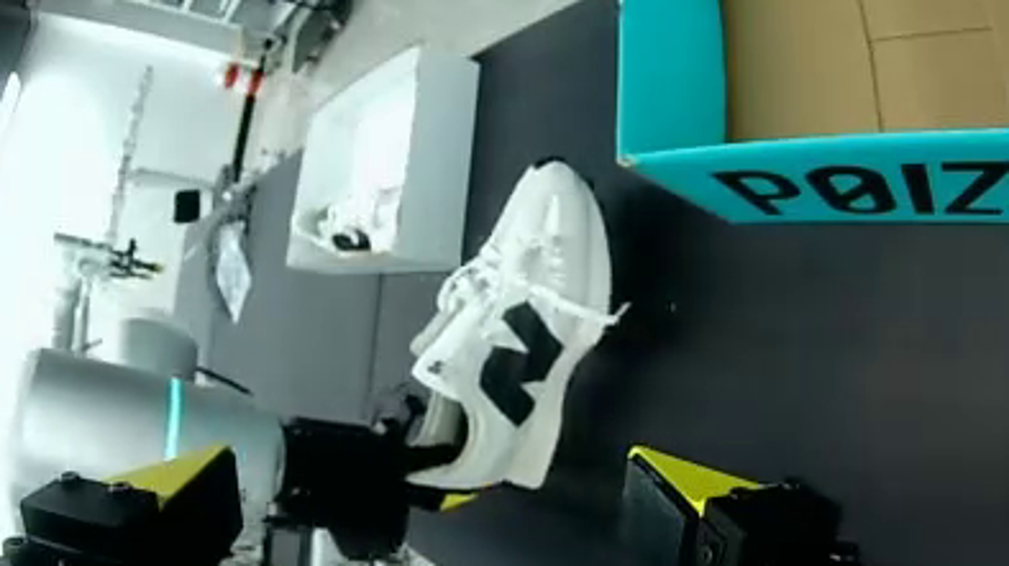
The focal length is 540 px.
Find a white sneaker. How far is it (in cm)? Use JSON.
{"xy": [523, 313], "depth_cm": 40.4}
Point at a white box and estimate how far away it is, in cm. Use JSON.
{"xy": [411, 154], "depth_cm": 65.1}
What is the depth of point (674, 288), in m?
0.43
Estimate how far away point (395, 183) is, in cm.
85.3
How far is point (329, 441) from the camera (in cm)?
38.1
